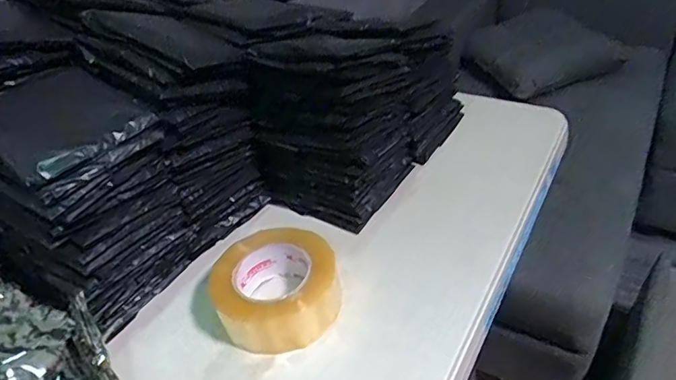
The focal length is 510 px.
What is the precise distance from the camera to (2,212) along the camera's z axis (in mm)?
484

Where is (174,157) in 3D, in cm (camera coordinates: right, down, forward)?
(-17.5, -3.4, 54.3)

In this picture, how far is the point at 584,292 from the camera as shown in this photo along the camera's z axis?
3.148ft

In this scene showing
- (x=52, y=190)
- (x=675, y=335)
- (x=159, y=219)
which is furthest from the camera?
(x=675, y=335)

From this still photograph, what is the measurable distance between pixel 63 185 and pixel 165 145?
0.113m

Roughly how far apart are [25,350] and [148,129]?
0.230 meters

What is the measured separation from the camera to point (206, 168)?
1.942 feet

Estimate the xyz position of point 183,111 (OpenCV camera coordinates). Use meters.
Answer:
(-0.161, -0.082, 0.531)

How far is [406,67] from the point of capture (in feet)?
2.028

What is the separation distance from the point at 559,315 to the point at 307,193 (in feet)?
2.062

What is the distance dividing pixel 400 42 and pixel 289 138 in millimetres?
198

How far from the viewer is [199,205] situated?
60.1 centimetres

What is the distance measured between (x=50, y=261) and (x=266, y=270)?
21.9cm

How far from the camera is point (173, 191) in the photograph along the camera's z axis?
55.6cm

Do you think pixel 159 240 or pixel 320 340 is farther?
pixel 159 240

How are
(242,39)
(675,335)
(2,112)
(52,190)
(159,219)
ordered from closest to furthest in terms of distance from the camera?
(52,190), (2,112), (159,219), (242,39), (675,335)

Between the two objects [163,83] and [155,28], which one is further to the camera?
[155,28]

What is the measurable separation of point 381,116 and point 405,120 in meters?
0.058

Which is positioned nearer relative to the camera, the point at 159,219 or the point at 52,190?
the point at 52,190

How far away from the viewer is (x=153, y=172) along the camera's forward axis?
0.526m

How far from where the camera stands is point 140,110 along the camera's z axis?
1.632 feet

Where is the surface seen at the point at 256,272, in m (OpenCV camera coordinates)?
(-0.091, 0.092, 0.570)

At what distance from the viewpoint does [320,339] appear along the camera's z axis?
1.652 ft
